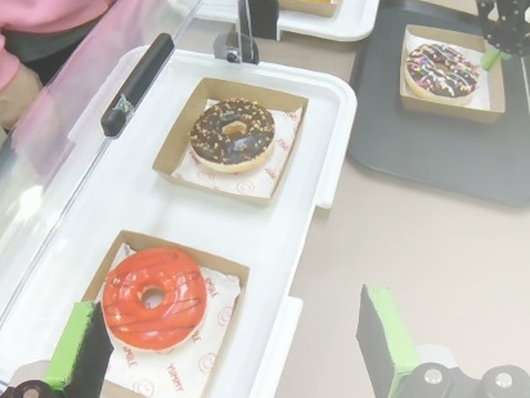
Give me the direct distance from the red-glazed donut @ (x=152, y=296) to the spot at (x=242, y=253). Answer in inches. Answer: It comes to 3.8 inches.
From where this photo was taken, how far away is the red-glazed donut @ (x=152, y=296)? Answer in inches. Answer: 15.6 inches, roughly.
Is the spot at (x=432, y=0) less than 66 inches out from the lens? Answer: yes
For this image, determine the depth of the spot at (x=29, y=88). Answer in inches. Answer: 22.3 inches from the camera.
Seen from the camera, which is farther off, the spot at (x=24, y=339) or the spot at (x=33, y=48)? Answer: That would be the spot at (x=33, y=48).
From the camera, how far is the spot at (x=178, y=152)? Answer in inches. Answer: The spot at (x=178, y=152) sits about 19.5 inches away.
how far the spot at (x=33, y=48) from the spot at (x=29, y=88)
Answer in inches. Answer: approx 2.4 inches
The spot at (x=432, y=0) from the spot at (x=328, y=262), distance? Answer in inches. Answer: My estimate is 19.5 inches.
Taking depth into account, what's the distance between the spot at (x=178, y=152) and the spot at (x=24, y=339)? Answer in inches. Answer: Roughly 10.0 inches in a straight line.
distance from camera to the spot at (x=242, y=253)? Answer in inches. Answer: Around 17.5 inches.
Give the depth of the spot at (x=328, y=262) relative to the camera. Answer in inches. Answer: Depth: 17.5 inches.
